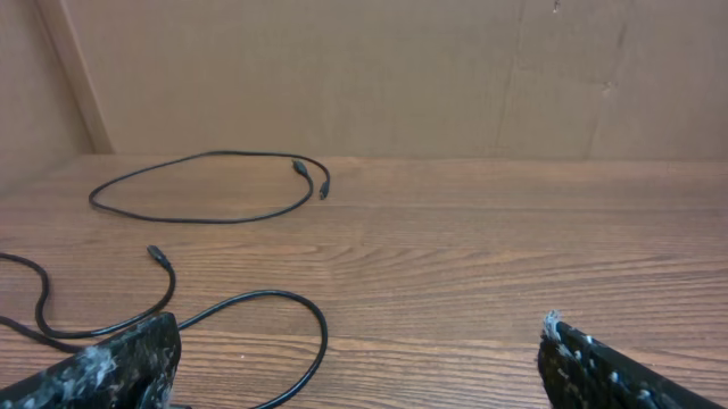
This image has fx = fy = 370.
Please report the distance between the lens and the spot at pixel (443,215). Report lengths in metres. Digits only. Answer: 0.458
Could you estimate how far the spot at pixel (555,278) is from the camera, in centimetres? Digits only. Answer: 35.6
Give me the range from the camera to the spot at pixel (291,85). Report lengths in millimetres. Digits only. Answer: 573
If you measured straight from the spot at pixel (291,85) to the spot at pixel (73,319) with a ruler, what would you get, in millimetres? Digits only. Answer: 407
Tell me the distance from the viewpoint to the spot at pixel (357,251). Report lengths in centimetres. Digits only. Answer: 40.0
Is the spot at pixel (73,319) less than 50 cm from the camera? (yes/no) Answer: yes
